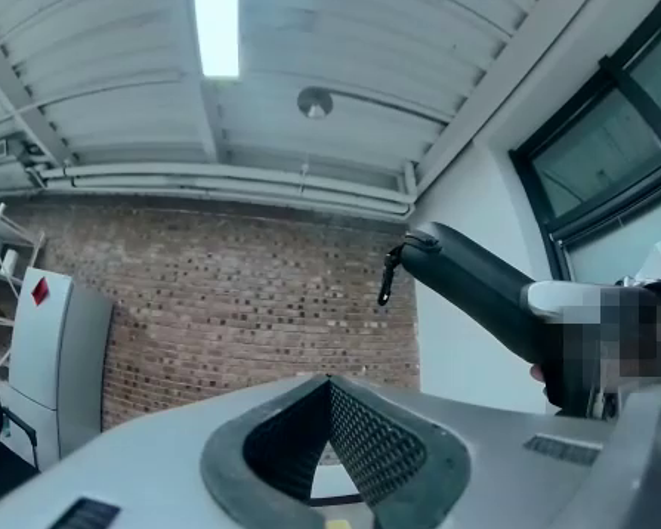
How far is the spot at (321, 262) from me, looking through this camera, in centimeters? 191.4 centimeters.
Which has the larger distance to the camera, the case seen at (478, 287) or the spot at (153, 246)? The spot at (153, 246).
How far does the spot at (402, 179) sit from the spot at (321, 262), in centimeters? 109.4 centimeters.
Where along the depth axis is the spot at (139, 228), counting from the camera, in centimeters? 160.7 centimeters.
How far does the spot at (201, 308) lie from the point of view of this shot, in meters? 1.553 meters.
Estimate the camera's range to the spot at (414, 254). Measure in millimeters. 212 millimeters.
